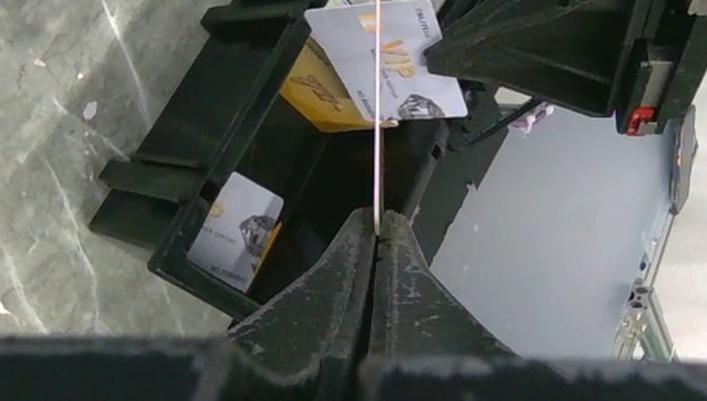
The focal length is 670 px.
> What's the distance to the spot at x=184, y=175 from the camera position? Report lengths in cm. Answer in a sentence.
The range from the camera to the spot at x=184, y=175 is 26.5 cm.
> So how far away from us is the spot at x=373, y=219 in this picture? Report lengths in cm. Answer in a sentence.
The camera is separated from the spot at x=373, y=219 by 13.6 cm.
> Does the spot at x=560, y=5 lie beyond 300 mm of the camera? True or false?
False.
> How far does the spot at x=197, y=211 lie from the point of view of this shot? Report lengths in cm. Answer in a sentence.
From the lens, the spot at x=197, y=211 is about 25.4 cm away.
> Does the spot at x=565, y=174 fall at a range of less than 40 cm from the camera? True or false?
False.
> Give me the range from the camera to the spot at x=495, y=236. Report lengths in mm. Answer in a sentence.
The distance from the camera to the spot at x=495, y=236 is 566 mm.
